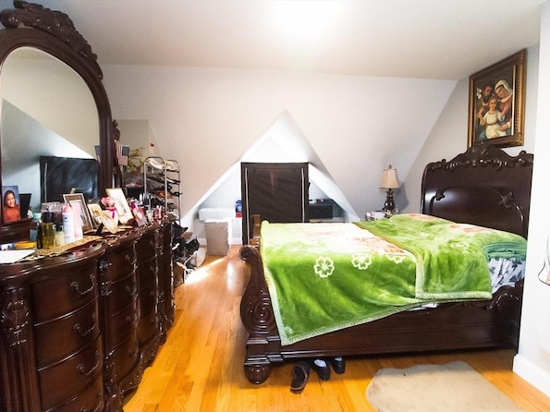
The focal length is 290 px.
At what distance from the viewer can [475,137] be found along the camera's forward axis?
9.41 ft

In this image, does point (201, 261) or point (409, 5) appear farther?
point (201, 261)

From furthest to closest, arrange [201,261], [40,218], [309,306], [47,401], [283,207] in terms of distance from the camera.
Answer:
1. [283,207]
2. [201,261]
3. [309,306]
4. [40,218]
5. [47,401]

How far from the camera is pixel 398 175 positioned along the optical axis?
4.16 meters

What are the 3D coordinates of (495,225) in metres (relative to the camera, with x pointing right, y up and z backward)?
(1.88, -0.17, -2.49)

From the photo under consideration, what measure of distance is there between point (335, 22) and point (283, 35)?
15.5 inches

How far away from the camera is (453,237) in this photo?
2.17 metres

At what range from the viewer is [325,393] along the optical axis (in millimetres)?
1666

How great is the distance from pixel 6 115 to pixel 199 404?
1.77 meters

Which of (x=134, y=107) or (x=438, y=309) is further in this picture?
(x=134, y=107)

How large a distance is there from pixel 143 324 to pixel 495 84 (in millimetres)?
3483

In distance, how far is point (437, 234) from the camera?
241cm

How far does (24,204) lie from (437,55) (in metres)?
3.20

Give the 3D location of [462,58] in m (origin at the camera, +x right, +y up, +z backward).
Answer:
(1.68, 1.32, -2.61)

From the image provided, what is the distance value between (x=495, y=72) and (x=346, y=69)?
1.32 meters

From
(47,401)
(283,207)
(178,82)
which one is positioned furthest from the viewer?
(283,207)

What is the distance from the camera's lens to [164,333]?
2151mm

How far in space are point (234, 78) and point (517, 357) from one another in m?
3.21

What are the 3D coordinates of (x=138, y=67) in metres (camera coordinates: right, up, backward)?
(-1.34, 1.35, -2.81)

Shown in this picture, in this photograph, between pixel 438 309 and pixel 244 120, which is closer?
pixel 438 309

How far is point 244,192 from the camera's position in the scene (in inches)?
205

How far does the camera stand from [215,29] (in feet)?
6.85

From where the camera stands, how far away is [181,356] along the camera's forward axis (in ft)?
6.59
